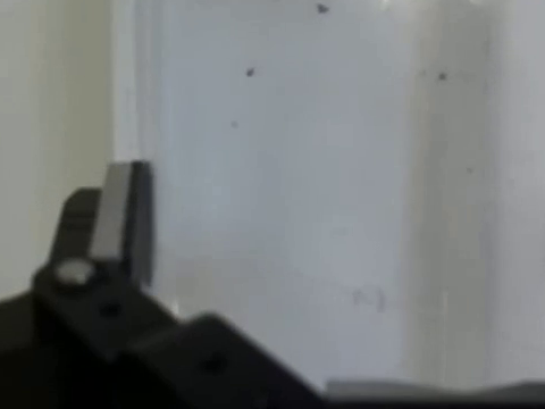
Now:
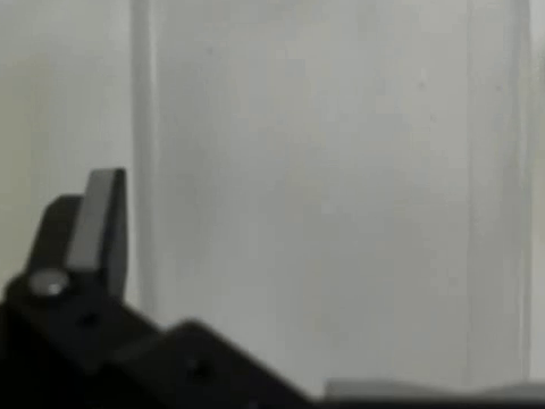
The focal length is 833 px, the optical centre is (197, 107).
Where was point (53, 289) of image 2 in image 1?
on the gripper
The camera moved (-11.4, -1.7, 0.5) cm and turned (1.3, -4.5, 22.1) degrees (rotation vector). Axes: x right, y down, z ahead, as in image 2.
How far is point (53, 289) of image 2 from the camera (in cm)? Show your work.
Match in image 1: it moves with the camera, so can't triangulate
Depth by eye ≈ 11.3 cm
